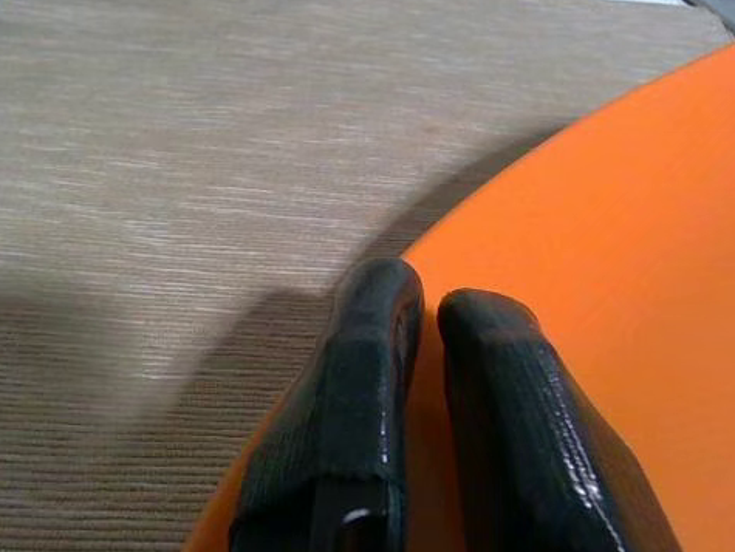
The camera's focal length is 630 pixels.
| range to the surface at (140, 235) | 6.2 in |
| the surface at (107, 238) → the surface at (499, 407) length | 4.7 in |
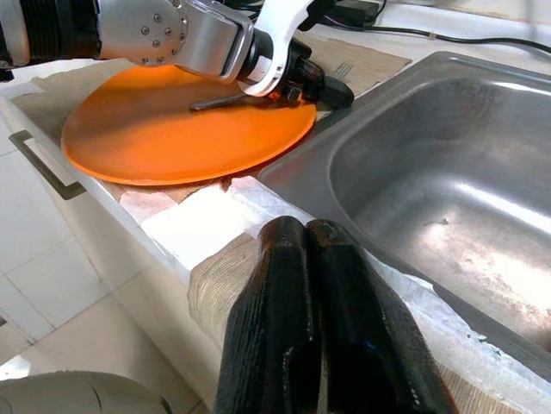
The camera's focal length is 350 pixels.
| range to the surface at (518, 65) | 18.6 in |
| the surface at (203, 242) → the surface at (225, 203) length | 1.6 in |
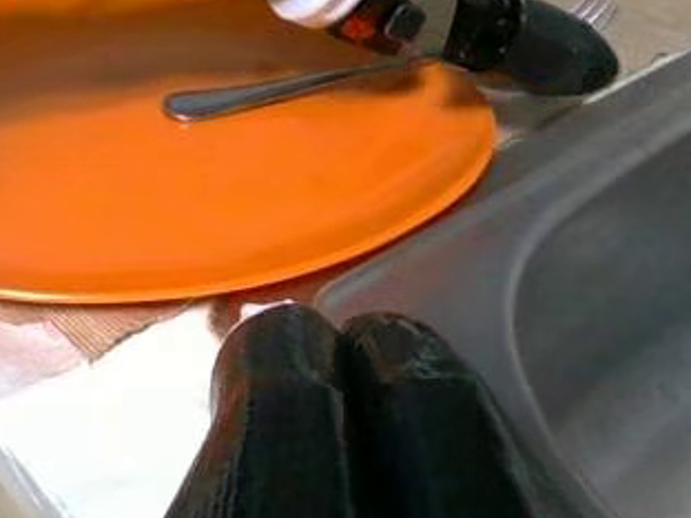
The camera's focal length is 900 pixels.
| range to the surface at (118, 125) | 13.1 in |
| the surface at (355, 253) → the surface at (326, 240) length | 0.4 in |
